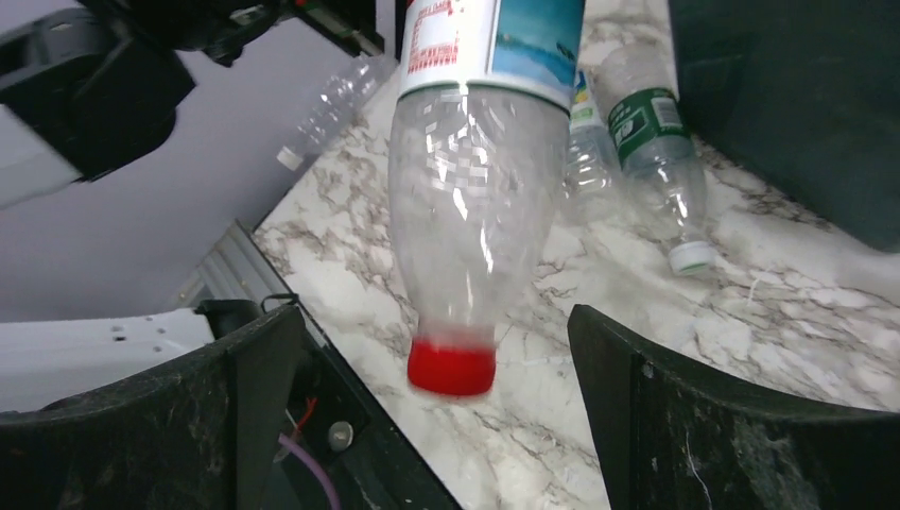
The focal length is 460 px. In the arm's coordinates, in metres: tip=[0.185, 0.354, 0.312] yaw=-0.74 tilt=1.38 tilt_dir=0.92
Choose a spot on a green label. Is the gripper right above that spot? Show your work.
Green label: pixel (645, 117)
Spot straight below the gripper: (434, 316)
Offset right in the picture ≈ 0.096 m
Offset up in the picture ≈ 0.241 m
Picture right, in the arm's axes = (cos(yaw), sin(yaw)) = (cos(-0.74), sin(-0.74)) = (0.738, -0.674)
Picture up, in the arm's axes = (-sin(yaw), cos(yaw)) = (0.674, 0.738)
Move = offset right × picture right + offset up × picture up = 0.096 × (0.738, -0.674) + 0.241 × (0.674, 0.738) = (0.233, 0.113) m
Target = tip + move = (0.185, 0.354) + (0.233, 0.113) = (0.418, 0.467) m
Distance to move = √(0.233² + 0.113²) = 0.259 m
Lined up (within 0.02 m)? 0.259 ≥ 0.02, so no
